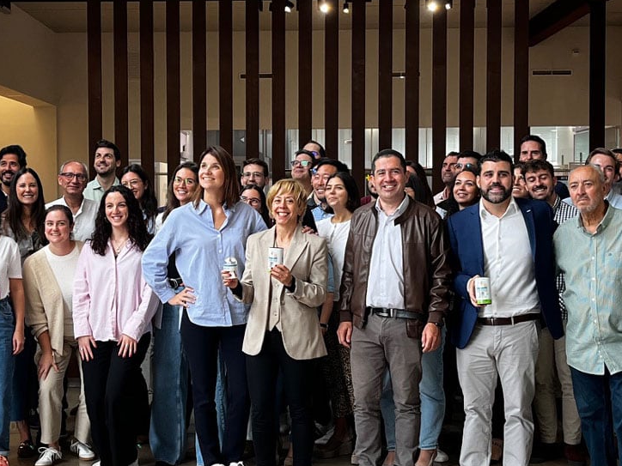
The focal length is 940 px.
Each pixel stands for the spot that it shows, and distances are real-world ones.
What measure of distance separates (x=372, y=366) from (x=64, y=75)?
1454 cm

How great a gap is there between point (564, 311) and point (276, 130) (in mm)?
5392

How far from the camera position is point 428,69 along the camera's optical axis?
63.8ft

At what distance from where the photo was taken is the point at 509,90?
65.0 ft

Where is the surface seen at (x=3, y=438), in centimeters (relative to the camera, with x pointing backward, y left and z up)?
(-504, 168, -112)

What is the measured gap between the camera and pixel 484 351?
4.63 metres

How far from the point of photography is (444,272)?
15.2ft

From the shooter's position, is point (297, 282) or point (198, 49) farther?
point (198, 49)

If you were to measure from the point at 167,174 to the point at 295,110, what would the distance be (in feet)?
25.6

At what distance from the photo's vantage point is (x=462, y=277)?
4.67 metres

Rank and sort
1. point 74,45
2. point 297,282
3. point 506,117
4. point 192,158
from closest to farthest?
point 297,282
point 192,158
point 74,45
point 506,117

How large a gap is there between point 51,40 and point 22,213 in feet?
41.8

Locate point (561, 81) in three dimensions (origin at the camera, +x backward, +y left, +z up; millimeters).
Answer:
(-18280, -4704, 2882)

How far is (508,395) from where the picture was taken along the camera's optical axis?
4614 millimetres

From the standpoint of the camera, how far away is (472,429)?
4697 mm

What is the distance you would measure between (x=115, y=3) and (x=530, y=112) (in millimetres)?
11742

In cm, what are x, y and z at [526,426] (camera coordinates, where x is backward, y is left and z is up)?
(-462, -102, -93)

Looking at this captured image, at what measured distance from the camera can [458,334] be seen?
4.73 m

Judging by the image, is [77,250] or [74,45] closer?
[77,250]

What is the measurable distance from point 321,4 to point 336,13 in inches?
13.4

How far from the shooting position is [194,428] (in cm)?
574

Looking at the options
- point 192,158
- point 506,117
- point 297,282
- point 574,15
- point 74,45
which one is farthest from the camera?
point 506,117
